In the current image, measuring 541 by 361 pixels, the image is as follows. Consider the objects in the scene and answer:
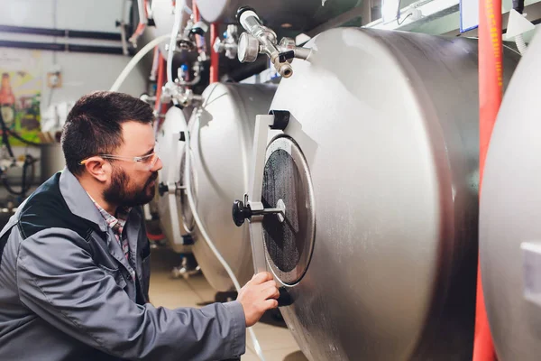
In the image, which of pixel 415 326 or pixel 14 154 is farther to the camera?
pixel 14 154

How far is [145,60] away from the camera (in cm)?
364

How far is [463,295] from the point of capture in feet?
2.60

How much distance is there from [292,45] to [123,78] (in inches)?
49.6

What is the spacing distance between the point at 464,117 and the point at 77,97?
385 cm

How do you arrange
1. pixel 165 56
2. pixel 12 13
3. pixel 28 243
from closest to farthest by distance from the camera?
pixel 28 243 → pixel 165 56 → pixel 12 13

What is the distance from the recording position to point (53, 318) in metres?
0.99

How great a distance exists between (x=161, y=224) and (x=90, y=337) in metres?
1.88

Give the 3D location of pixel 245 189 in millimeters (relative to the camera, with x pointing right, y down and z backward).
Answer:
(-78, 30, -1567)

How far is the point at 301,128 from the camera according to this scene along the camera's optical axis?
3.51 ft

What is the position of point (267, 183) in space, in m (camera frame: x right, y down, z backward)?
(-0.01, 0.01, -1.22)

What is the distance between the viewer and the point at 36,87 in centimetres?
404

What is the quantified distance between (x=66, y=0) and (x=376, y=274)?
13.3 ft

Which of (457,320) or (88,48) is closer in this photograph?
(457,320)

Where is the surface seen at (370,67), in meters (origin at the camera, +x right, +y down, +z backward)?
(0.18, -0.20, -0.90)

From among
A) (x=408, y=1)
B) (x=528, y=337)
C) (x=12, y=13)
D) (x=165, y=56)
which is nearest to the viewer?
(x=528, y=337)

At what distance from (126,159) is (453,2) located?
2.65 ft

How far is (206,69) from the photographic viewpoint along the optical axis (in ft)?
9.16

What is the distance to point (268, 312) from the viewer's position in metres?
2.29

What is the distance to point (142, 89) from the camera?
165 inches

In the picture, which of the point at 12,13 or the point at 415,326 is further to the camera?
the point at 12,13

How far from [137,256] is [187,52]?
159 centimetres

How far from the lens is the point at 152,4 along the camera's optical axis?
2.67 m
